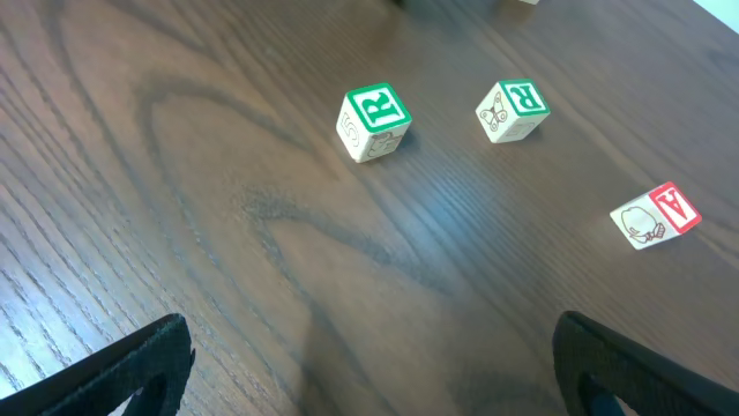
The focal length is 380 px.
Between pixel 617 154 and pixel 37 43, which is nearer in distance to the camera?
pixel 37 43

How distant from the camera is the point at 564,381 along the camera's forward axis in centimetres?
8.8

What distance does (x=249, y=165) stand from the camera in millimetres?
205

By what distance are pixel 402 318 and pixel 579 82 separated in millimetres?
262

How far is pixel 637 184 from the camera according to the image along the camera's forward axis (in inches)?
10.98

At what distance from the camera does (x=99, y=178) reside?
0.182m

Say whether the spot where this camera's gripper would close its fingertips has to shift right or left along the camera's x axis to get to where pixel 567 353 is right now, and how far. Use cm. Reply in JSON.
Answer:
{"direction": "right", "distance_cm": 4.7}

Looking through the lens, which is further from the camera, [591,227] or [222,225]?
[591,227]

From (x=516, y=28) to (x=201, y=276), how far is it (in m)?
0.322

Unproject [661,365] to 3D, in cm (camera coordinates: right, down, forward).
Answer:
(5.3, 2.9, 6.7)

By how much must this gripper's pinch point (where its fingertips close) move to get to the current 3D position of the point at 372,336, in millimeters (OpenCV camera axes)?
(3, 29, 87)

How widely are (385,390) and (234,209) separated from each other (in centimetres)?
11.4

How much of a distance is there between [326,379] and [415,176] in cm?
12.4

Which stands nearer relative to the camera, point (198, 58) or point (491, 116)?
point (198, 58)

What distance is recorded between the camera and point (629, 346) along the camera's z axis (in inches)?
2.90

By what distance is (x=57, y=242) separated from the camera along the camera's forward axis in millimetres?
165

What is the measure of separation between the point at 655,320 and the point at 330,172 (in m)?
0.218

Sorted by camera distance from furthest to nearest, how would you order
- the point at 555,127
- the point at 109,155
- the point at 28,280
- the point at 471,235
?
the point at 555,127 → the point at 471,235 → the point at 109,155 → the point at 28,280

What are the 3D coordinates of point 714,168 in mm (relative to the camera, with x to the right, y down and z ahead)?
(293, -32, 312)

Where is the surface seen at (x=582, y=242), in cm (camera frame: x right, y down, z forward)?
(14.0, 2.3, 24.1)

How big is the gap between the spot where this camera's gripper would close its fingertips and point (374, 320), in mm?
93

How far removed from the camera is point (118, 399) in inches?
2.87

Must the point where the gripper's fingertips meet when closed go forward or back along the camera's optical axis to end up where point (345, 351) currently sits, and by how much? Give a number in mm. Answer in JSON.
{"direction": "forward", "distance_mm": 81}

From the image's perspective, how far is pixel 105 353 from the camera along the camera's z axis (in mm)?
73

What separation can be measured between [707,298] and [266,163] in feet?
0.976

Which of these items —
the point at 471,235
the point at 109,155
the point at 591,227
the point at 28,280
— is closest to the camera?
the point at 28,280

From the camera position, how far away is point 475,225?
225 mm
